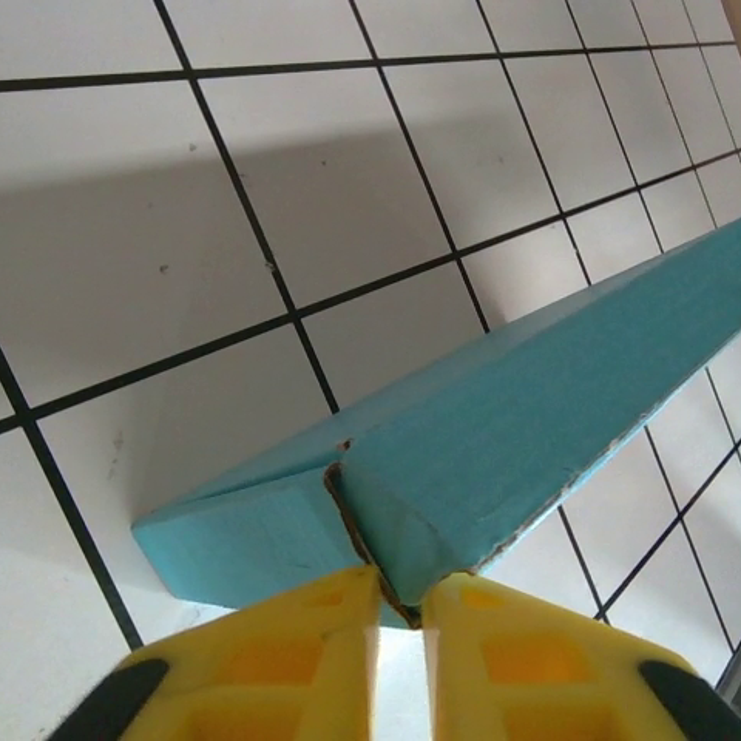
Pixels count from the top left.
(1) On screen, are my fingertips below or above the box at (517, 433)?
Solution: below
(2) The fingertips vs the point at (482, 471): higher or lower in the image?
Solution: lower
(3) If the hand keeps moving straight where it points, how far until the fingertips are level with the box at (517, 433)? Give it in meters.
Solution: 0.020m
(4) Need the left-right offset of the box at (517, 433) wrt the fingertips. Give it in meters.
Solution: 0.020m right
